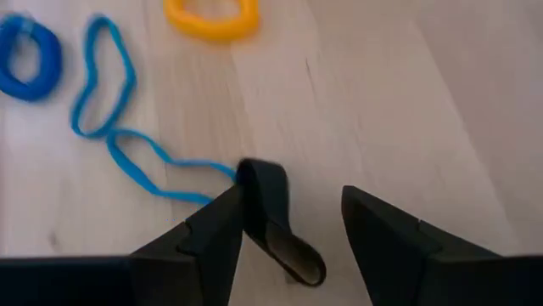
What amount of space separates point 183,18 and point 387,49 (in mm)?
110

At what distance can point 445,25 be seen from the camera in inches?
5.30

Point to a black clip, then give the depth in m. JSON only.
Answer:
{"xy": [276, 223], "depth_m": 0.110}

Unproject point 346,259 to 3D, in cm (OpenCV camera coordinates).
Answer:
(3.2, 4.6, 11.7)

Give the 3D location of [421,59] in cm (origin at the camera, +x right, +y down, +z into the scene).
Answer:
(7.3, -4.5, 13.3)

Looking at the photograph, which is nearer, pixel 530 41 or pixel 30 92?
pixel 530 41

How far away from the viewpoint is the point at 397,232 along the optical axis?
7.0 cm

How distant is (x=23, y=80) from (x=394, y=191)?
0.220 meters

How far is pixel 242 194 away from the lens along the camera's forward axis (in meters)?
0.096

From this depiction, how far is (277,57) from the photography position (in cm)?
14.5

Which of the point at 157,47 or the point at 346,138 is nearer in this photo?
the point at 346,138

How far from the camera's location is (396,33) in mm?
138

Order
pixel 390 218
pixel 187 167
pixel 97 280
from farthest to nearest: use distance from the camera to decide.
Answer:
pixel 187 167 → pixel 390 218 → pixel 97 280

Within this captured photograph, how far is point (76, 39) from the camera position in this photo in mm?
169

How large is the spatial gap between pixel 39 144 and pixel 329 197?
163mm

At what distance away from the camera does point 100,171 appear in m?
0.145

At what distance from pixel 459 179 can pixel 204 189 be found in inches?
4.52

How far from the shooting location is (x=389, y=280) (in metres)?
0.074
